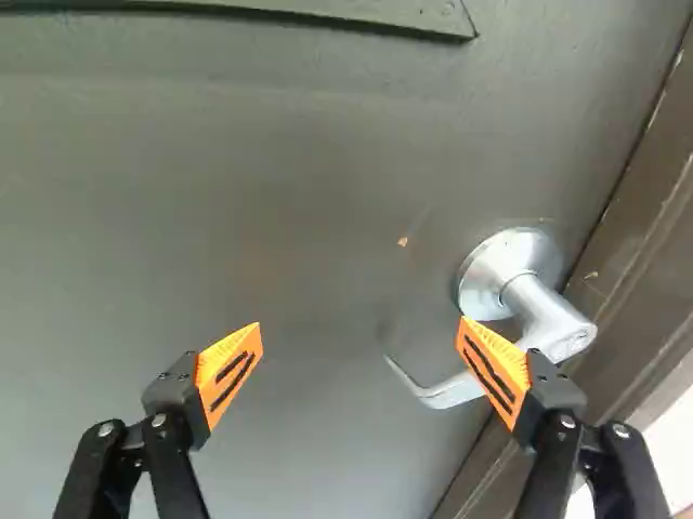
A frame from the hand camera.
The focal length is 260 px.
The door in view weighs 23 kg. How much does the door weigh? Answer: 23 kg
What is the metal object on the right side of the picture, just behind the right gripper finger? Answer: A door handle
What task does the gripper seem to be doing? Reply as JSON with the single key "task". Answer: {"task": "opening a door"}
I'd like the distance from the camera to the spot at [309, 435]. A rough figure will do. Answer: Roughly 29cm from the viewpoint.
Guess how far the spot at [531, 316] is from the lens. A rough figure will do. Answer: 17cm or so.
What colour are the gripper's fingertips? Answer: The gripper's fingertips are orange with black markings.
